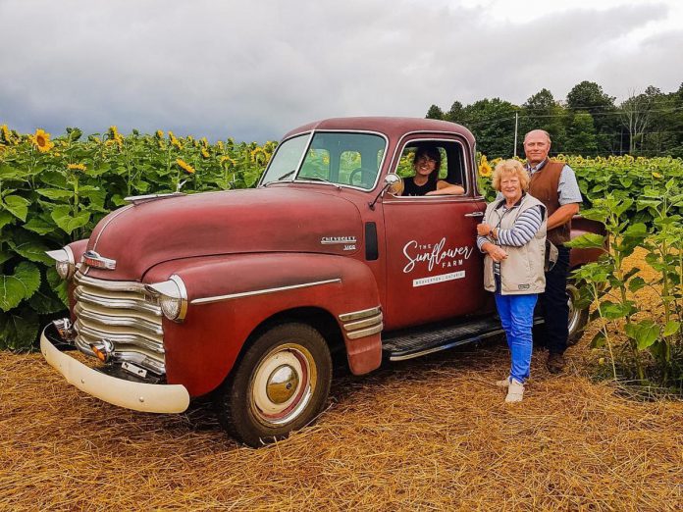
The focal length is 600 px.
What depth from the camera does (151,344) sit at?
319 centimetres

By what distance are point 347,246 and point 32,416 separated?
2.38m

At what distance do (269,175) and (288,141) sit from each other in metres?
0.32

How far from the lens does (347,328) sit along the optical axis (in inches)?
147

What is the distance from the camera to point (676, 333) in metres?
4.74

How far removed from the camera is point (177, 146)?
23.8ft

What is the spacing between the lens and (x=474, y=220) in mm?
4766

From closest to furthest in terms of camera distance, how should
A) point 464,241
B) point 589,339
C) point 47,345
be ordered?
point 47,345
point 464,241
point 589,339

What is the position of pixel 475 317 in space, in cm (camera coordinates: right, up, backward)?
(113, -52, -508)

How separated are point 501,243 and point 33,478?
3.20m

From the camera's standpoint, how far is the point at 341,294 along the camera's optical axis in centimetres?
368

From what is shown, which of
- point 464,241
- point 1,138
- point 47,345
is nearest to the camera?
point 47,345

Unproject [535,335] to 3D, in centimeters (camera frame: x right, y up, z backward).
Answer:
(188, -77, -580)

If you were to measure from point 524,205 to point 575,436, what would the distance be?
1554 mm

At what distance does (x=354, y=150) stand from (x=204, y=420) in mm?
2192

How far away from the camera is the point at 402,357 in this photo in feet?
13.3

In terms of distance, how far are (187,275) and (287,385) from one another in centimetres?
96

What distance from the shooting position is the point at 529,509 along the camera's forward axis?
2.95 meters

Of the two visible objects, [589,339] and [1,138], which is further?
[1,138]

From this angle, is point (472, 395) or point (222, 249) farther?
point (472, 395)

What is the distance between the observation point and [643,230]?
406 cm

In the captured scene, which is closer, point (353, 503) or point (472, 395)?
point (353, 503)

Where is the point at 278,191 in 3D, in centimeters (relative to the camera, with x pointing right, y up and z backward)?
(-43, 44, -412)
